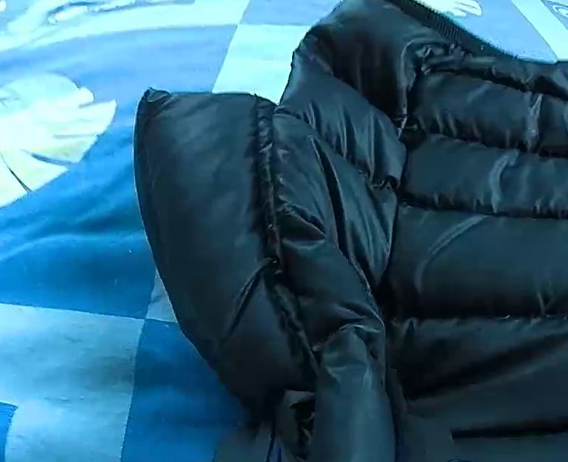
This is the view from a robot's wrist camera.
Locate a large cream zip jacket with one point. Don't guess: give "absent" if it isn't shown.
absent
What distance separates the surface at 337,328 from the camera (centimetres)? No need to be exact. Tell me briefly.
10 cm, roughly.
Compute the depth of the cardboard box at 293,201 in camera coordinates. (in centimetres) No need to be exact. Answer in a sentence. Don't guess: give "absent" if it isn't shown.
absent
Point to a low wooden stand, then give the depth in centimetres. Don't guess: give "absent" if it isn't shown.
absent
